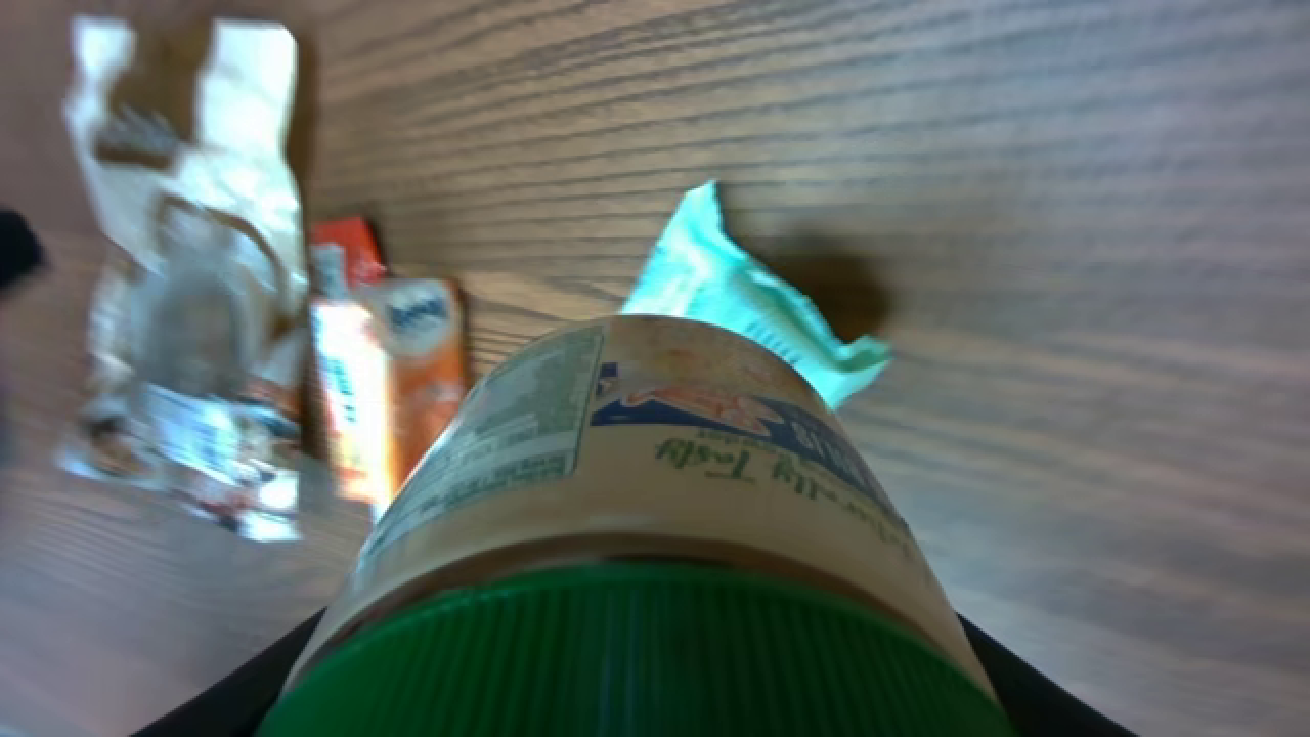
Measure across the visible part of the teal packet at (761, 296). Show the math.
Real span ≈ 7.5 cm
Endpoints: (657, 241), (885, 362)
Span in the image = √((885 - 657)² + (362 - 241)²) = 258 px
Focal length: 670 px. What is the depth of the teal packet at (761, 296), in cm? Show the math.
Distance = focal length × real span / span in the image = 670 × 7.5 / 258 = 19.5 cm
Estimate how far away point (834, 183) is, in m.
0.199
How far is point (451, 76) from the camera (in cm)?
24.2
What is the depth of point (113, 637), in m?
0.454
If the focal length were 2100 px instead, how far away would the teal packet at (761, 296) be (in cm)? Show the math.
Distance = focal length × real span / span in the image = 2100 × 7.5 / 258 = 61.0 cm
